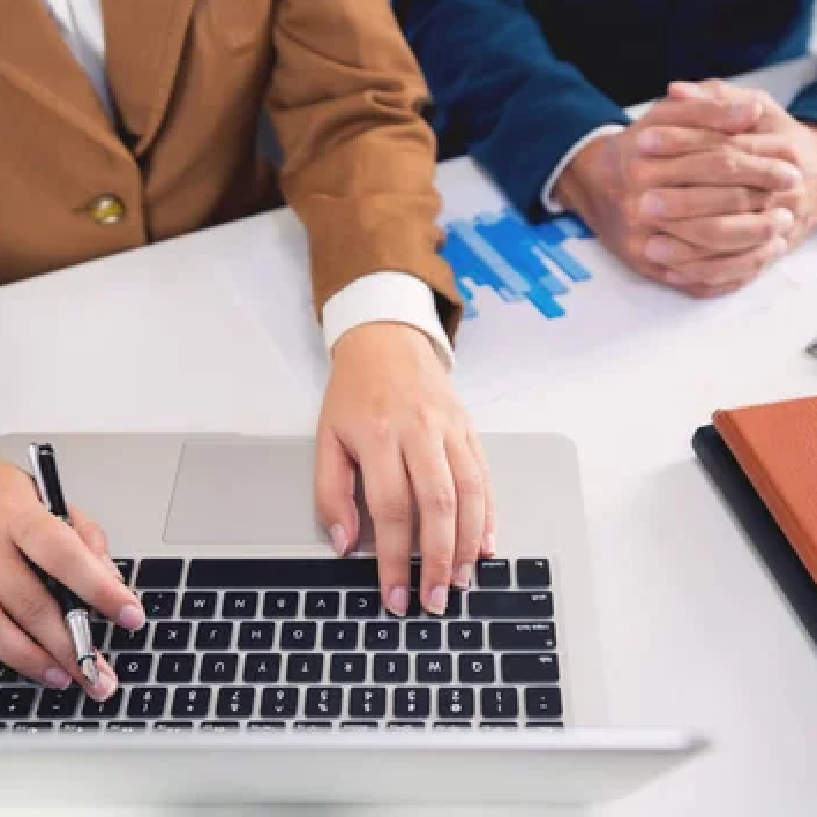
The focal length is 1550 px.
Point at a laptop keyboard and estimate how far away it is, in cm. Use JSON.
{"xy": [291, 656], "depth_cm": 65.7}
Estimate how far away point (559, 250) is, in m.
0.912
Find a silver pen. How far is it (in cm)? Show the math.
Location: (56, 587)
Edge pixels: (38, 444), (91, 684)
Size in pixels = √((91 − 38)² + (684 − 444)²) = 246 px
True size ≈ 10.7 cm
Depth = focal length × true size / size in pixels = 1550 × 10.7 / 246 = 67.4 cm
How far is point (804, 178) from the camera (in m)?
0.887
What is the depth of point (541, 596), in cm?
68.6
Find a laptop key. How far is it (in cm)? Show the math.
Location: (508, 605)
Edge pixels: (469, 603), (550, 605)
Size in pixels = √((550 − 469)² + (605 − 603)²) = 81 px
True size ≈ 3.6 cm
Depth = focal length × true size / size in pixels = 1550 × 3.6 / 81 = 68.9 cm
